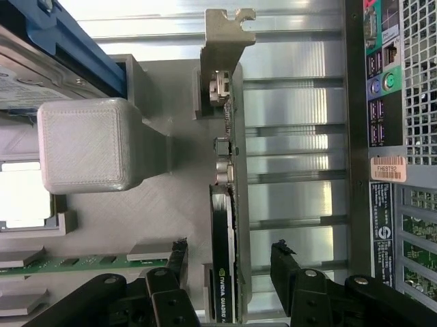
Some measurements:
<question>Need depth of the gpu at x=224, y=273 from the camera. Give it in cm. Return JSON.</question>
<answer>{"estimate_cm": 14.7}</answer>
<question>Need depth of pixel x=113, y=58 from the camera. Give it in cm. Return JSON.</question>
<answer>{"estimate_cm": 17.6}</answer>
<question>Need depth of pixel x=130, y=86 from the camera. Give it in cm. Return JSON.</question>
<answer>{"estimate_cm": 17.8}</answer>
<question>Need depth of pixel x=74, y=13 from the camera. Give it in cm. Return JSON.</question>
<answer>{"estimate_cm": 22.0}</answer>
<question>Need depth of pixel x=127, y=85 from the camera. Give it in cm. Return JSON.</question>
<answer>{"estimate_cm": 17.9}</answer>
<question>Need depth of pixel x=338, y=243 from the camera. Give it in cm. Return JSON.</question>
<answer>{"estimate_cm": 23.2}</answer>
